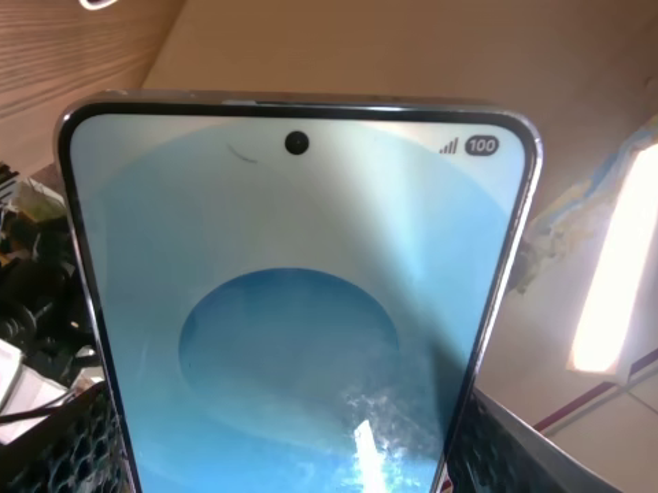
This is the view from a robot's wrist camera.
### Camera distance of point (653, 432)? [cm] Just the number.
197.2

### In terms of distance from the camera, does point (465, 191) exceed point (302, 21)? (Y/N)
N

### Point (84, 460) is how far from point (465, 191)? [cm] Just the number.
7.8

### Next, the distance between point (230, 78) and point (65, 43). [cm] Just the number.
38.1

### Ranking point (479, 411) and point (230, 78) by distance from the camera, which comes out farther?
point (230, 78)

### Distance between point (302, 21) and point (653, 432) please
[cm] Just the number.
218.1

